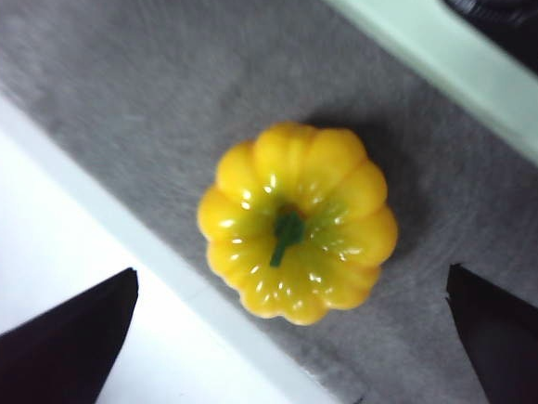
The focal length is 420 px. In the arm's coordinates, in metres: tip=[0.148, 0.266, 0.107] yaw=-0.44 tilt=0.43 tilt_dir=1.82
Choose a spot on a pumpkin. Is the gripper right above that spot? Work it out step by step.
Pumpkin: pixel (296, 221)
Where the gripper would land: (325, 251)
Offset right in the picture ≈ -0.011 m
Offset up in the picture ≈ 0.011 m
Picture right, in the arm's axes = (cos(yaw), sin(yaw)) = (cos(-0.44), sin(-0.44)) = (0.905, -0.426)
Picture up, in the arm's axes = (-sin(yaw), cos(yaw)) = (0.426, 0.905)
Move = offset right × picture right + offset up × picture up = -0.011 × (0.905, -0.426) + 0.011 × (0.426, 0.905) = (-0.005, 0.015) m
Goal = tip + move = (0.148, 0.266) + (-0.005, 0.015) = (0.143, 0.281) m
Distance to move = √((-0.005)² + 0.015²) = 0.016 m
Lined up (within 0.02 m)? 0.016 < 0.02, so yes
